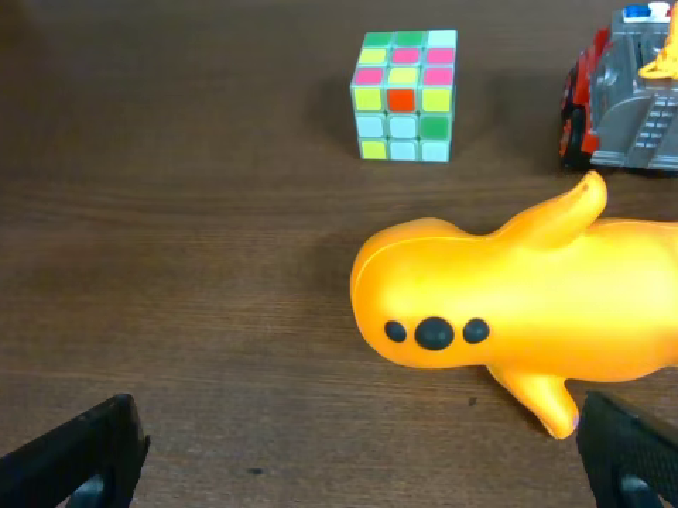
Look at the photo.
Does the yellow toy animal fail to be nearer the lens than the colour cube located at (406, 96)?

No.

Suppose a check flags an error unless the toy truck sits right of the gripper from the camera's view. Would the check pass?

Yes.

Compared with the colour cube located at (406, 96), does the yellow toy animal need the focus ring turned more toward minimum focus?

Yes.

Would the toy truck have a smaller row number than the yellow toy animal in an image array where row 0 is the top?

Yes.

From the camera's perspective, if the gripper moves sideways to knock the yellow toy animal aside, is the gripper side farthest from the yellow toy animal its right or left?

Left.

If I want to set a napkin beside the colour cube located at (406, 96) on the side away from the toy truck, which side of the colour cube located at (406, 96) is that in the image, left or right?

Left.

